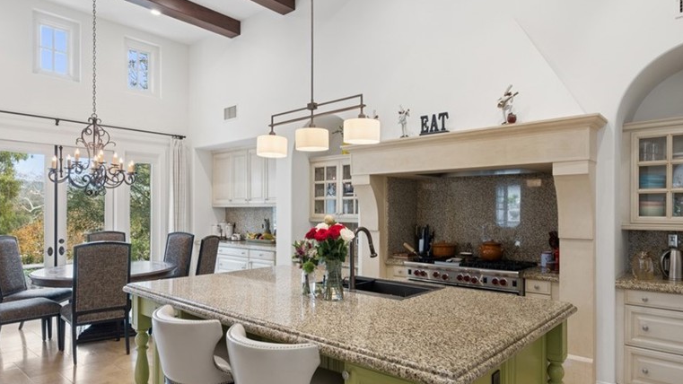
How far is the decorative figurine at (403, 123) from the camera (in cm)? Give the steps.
Edges: (402, 105), (402, 137)
Real size ~ 33.0 cm
Size in the image = 137 - 105 = 32 px
Focal length ~ 410 px
Distance from the camera = focal length * real size / size in the image = 410 * 33.0 / 32 = 422.8 cm
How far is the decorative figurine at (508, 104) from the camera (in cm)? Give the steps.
Edges: (509, 84), (507, 124)
Real size ~ 34.7 cm
Size in the image = sqrt((509 - 507)**2 + (124 - 84)**2) = 40 px
Distance from the camera = focal length * real size / size in the image = 410 * 34.7 / 40 = 355.7 cm
